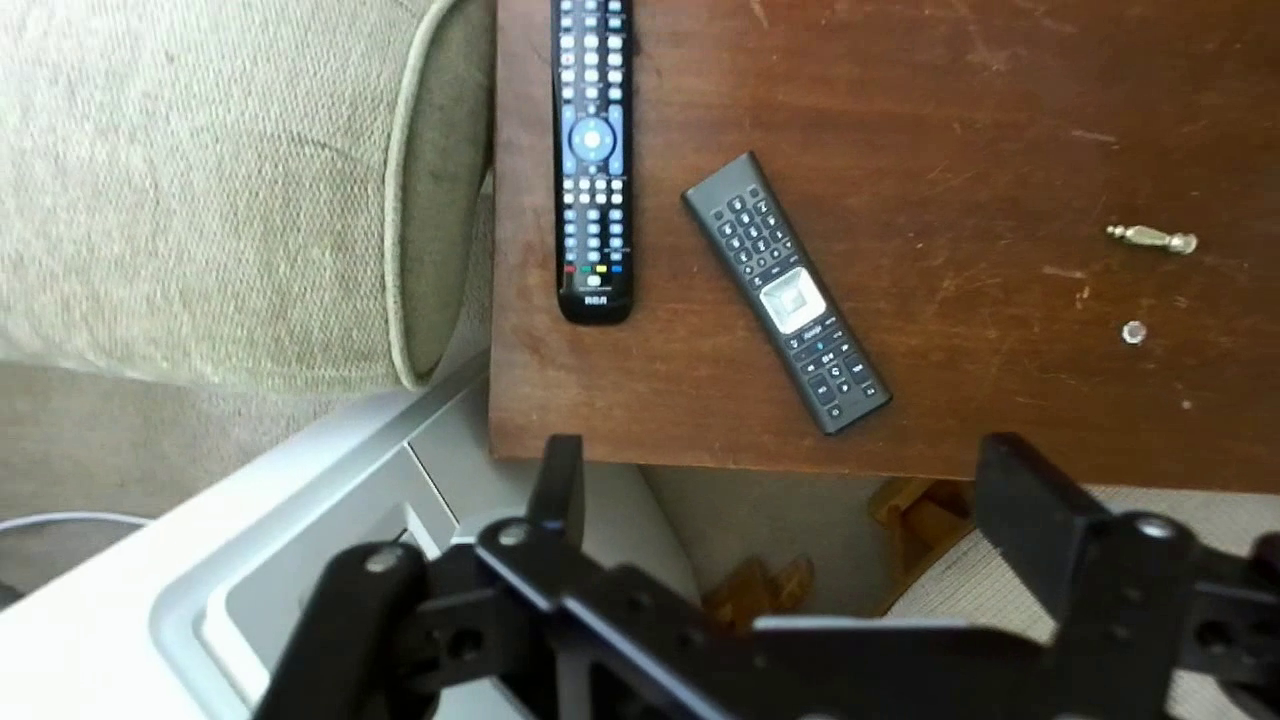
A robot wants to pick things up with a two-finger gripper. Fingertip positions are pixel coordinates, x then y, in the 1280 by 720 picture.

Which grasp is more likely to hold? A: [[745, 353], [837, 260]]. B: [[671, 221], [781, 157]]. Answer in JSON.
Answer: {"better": "A", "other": "off_balance"}

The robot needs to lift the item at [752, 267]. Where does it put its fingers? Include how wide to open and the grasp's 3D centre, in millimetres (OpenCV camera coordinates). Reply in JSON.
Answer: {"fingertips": [[739, 324], [831, 269]], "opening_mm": 69, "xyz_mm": [91, -44, 480]}

